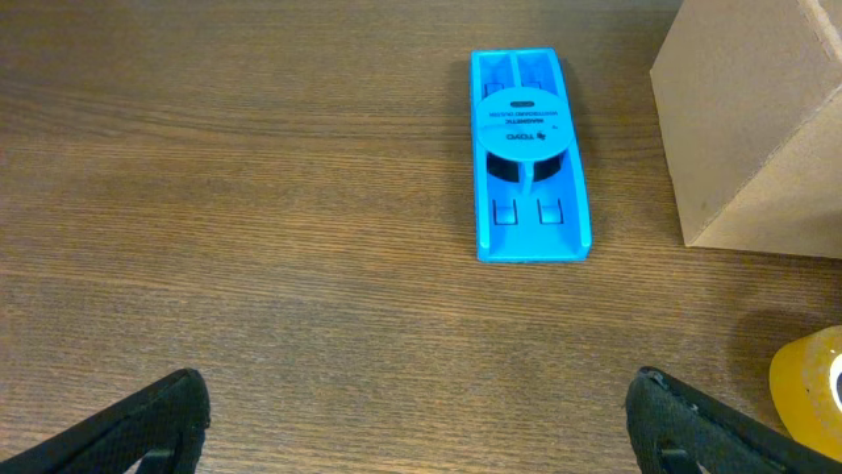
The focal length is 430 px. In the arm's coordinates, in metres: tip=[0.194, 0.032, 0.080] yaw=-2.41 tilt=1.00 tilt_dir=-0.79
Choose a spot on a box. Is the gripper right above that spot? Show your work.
Box: pixel (746, 70)
Going straight down, the gripper lands at: (435, 438)
Offset right in the picture ≈ 0.130 m
Offset up in the picture ≈ 0.129 m
Picture right, in the arm's axes = (cos(yaw), sin(yaw)) = (cos(-2.41), sin(-2.41)) = (-0.744, -0.668)
Picture up, in the arm's axes = (-sin(yaw), cos(yaw)) = (0.668, -0.744)
Move = offset right * picture right + offset up * picture up = 0.130 * (-0.744, -0.668) + 0.129 * (0.668, -0.744) = (-0.011, -0.183) m
Target = tip + move = (0.194, 0.032) + (-0.011, -0.183) = (0.183, -0.151) m
Length of the move = sqrt((-0.011)^2 + (-0.183)^2) = 0.183 m
Lined up (within 0.02 m)? 0.183 >= 0.02, so no
